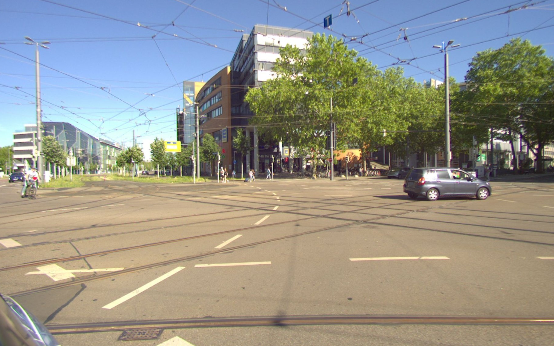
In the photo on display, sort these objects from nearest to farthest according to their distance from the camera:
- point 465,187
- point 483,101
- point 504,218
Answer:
1. point 504,218
2. point 465,187
3. point 483,101

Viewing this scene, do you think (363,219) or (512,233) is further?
(363,219)

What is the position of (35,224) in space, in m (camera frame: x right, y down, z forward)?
(-7.04, 1.47, 8.74)

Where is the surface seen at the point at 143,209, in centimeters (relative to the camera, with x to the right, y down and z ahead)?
(-531, 142, 1205)

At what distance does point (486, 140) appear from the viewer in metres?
39.8

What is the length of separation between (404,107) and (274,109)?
1010 inches

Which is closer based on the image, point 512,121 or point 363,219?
point 363,219

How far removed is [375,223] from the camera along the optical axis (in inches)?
342

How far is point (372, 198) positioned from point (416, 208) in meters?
4.07

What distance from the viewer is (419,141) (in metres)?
64.7

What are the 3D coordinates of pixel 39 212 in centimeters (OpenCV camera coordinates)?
(-923, 147, 1165)

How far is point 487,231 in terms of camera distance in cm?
762

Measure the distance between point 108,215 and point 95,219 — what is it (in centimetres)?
88

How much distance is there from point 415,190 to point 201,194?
12971 millimetres

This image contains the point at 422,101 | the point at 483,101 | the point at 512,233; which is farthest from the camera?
the point at 422,101

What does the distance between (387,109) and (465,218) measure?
3999 centimetres

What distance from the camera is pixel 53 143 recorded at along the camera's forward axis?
127ft

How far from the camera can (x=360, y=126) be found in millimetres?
48846

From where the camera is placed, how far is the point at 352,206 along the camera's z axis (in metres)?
13.0

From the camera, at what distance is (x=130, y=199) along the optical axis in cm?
1685

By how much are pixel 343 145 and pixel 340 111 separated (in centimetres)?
547

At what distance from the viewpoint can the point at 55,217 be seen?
1010 cm

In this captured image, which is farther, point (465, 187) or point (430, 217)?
point (465, 187)
